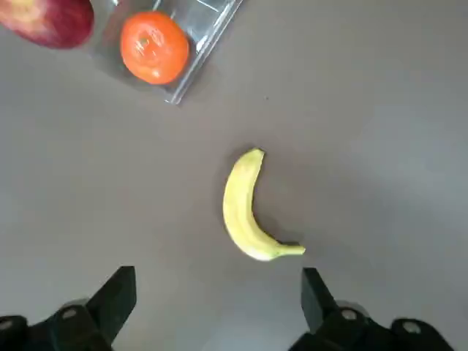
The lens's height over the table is forty centimetres.
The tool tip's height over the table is twenty-seven centimetres.
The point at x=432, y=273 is zero centimetres above the table.
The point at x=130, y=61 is eight centimetres above the table.
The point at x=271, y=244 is two centimetres above the table.
